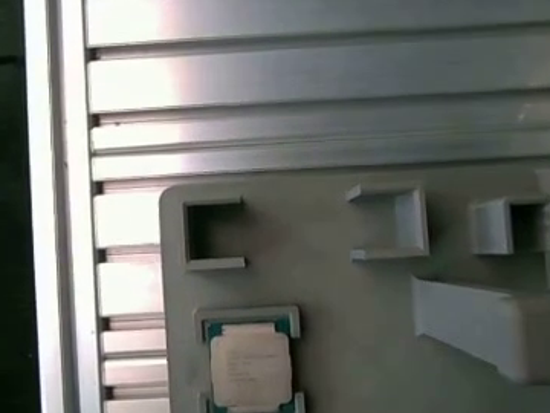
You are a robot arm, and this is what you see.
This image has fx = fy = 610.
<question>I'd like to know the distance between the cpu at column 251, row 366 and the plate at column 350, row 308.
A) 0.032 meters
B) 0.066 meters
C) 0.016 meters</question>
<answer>B</answer>
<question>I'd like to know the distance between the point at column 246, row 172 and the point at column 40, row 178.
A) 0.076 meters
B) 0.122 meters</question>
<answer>B</answer>
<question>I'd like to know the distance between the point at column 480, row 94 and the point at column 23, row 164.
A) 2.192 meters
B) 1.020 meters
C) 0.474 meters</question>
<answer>B</answer>
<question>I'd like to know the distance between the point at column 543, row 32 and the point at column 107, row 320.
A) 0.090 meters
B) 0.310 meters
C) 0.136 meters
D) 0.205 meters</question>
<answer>B</answer>
